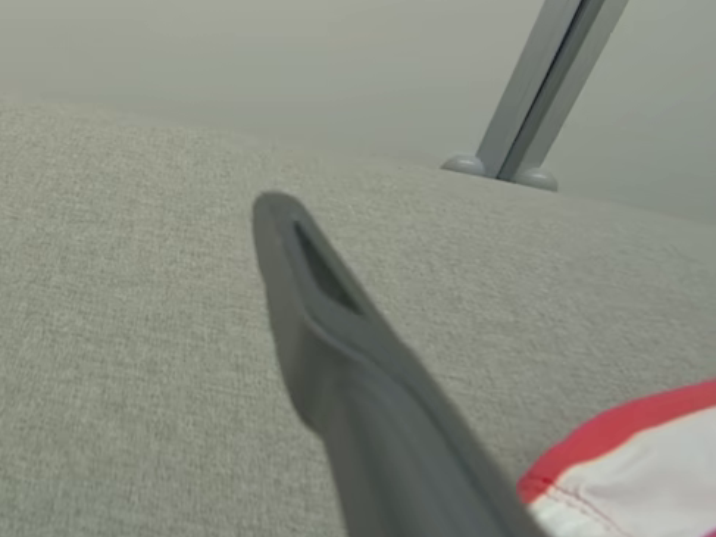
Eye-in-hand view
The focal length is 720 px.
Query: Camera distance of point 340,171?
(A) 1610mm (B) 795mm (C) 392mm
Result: C
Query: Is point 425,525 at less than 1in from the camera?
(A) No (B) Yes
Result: A
